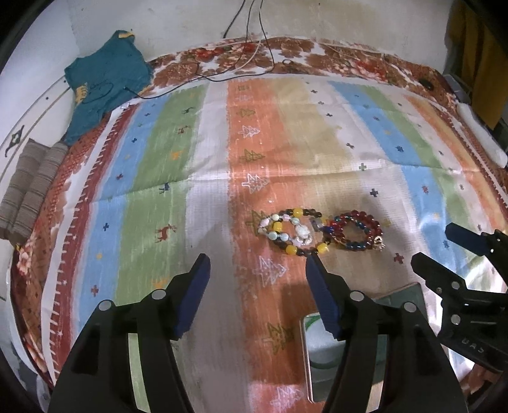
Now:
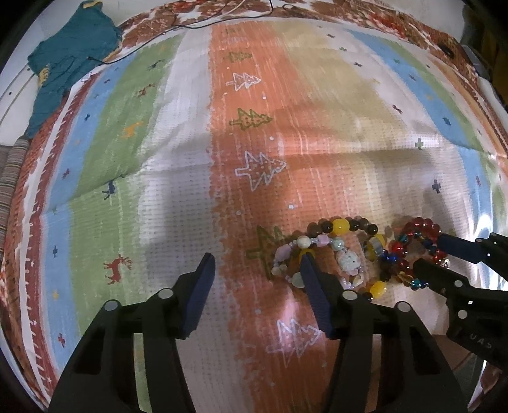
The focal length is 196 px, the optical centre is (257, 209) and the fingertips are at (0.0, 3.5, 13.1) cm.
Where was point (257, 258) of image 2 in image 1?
[251, 225]
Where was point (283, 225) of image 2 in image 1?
[265, 210]
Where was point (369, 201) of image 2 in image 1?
[317, 200]
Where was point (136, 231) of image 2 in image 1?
[183, 211]
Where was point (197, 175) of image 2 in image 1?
[221, 184]
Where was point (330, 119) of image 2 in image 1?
[299, 156]
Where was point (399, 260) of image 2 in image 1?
[337, 232]
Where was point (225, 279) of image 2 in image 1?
[233, 235]
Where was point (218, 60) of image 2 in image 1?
[233, 114]
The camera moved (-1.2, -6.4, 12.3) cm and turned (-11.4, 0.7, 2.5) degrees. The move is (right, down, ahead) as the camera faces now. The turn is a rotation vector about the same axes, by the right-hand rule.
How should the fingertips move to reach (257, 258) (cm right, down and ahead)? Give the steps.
Match in image 1: (251, 225)
Lens distortion: small
With the camera's turn undone = (251, 225) rotated by (11.4, -0.7, -2.5) degrees = (248, 186)
Parallax in y = 186 - 258 = -72 px
Pixels from centre = 186 - 209 = -23 px
Depth = (focal length · move down - pixels from centre · move ahead) / parallax = (196 · (-6.4) - (-23) · 12.3) / (-72) = (-1254.4 - (-282.9)) / (-72) = -971.5 / (-72) = 13.5 cm
Right of the camera = (x - centre x) · depth / focal length = (257 - 257) · 13.5 / 196 = 0.0 cm
Down from the camera = (y - centre y) · depth / focal length = (258 - 209) · 13.5 / 196 = 3.4 cm
Offset = (right, down, depth) - fingertips = (0.0, 3.4, 13.5) - (0.0, 3.5, 13.1) = (0.0, -0.1, 0.4) cm
Between the fingers? yes
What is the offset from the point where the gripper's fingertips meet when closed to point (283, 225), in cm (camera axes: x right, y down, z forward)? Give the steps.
Match in image 1: (265, 210)
Lens distortion: small
With the camera's turn undone = (265, 210) rotated by (11.4, -0.7, -2.5) degrees = (262, 170)
Parallax in y = 170 - 225 = -55 px
Pixels from centre = 170 - 209 = -39 px
Depth = (focal length · move down - pixels from centre · move ahead) / parallax = (196 · (-6.4) - (-39) · 12.3) / (-55) = (-1254.4 - (-479.7)) / (-55) = -774.7 / (-55) = 14.1 cm
Right of the camera = (x - centre x) · depth / focal length = (283 - 257) · 14.1 / 196 = 1.9 cm
Down from the camera = (y - centre y) · depth / focal length = (225 - 209) · 14.1 / 196 = 1.2 cm
Offset = (right, down, depth) - fingertips = (1.9, 1.2, 14.1) - (0.0, 3.5, 13.1) = (1.9, -2.3, 1.0) cm
Between the fingers? no
